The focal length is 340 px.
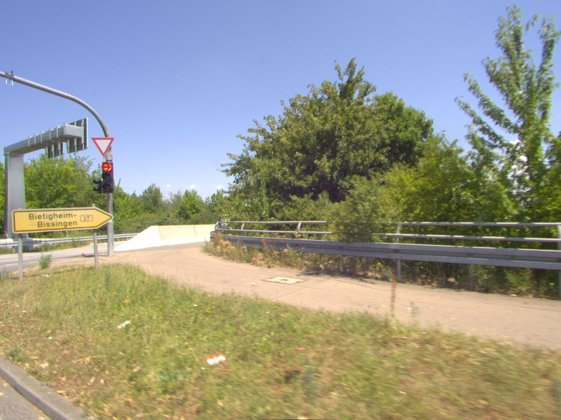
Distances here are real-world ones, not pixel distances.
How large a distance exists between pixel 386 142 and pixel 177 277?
8.86m

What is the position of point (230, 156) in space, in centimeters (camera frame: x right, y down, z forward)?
(-218, -221, 1508)

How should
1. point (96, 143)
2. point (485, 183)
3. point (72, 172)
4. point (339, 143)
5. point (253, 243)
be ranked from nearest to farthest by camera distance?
point (485, 183), point (253, 243), point (339, 143), point (96, 143), point (72, 172)

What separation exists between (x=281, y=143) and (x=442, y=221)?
8082 mm

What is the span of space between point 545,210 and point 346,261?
380cm

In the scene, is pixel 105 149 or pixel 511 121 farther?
pixel 105 149

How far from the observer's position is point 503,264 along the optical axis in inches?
228

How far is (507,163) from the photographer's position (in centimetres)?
615

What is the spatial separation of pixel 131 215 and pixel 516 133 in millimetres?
43936

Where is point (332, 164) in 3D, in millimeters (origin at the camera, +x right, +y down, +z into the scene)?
(1726, -1442, 11294)

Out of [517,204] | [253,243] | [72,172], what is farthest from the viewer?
[72,172]

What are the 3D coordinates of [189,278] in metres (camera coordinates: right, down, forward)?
(-1.97, 1.42, 7.48)

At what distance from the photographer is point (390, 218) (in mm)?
6825

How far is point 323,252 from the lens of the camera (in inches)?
315

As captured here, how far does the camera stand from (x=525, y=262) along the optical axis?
561 centimetres

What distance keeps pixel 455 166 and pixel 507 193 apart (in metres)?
1.18

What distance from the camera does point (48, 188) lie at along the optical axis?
34336 millimetres

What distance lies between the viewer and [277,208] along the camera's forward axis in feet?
39.9

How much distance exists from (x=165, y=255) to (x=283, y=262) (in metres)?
5.29

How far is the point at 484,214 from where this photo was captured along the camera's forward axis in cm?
641

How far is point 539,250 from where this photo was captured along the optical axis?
19.5 ft

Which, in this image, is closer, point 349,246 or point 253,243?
point 349,246

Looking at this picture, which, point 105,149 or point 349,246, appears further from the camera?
point 105,149
